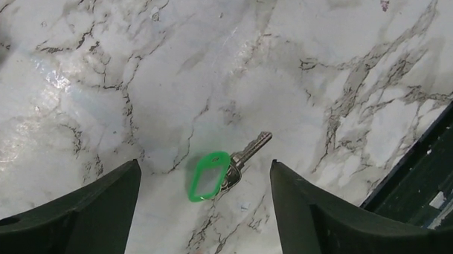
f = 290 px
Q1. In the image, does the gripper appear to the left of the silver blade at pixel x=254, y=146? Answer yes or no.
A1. yes

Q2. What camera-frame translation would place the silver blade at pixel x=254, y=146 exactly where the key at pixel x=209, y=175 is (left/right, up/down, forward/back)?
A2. left: 3.0 cm, down: 1.9 cm and back: 0.4 cm

